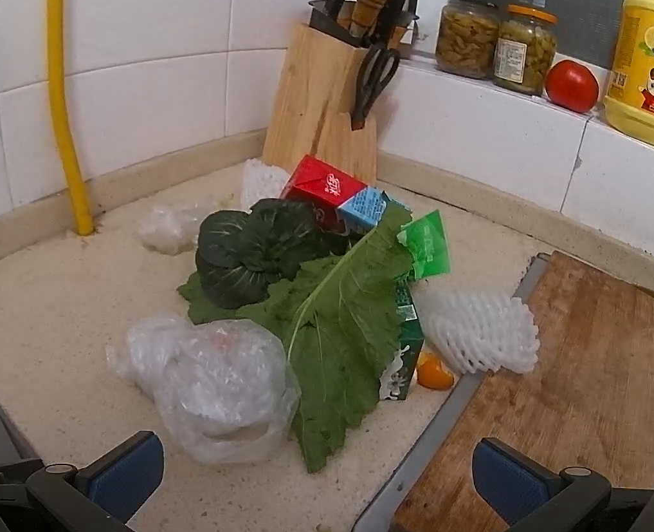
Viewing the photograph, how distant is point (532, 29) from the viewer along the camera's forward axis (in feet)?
1.73

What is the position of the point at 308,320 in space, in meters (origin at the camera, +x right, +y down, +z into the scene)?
(-0.011, 0.033, 0.294)

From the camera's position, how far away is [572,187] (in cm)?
54.2

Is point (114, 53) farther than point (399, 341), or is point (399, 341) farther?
point (114, 53)

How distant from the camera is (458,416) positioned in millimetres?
295

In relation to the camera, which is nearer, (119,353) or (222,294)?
(119,353)

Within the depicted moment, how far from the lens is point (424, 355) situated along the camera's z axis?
330mm

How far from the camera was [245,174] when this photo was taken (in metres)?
0.53

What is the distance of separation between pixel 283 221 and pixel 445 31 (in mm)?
405

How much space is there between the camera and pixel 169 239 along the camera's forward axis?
17.15 inches

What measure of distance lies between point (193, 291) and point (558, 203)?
453mm

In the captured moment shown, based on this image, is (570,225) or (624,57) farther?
(570,225)

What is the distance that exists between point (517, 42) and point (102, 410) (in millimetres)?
607

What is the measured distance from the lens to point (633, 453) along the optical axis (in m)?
0.25

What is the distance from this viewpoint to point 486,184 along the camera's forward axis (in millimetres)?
611

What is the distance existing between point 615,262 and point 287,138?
0.45 metres

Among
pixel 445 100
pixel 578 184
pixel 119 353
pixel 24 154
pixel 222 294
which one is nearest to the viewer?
pixel 119 353

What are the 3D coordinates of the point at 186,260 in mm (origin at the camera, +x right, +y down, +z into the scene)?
(-134, -7, 448)

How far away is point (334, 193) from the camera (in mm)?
395

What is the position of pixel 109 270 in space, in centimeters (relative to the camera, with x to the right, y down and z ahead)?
(-20.5, 0.0, 42.2)

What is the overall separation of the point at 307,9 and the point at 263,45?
0.371 ft

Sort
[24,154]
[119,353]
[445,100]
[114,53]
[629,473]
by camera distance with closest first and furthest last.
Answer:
[629,473] → [119,353] → [24,154] → [114,53] → [445,100]

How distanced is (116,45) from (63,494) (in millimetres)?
533
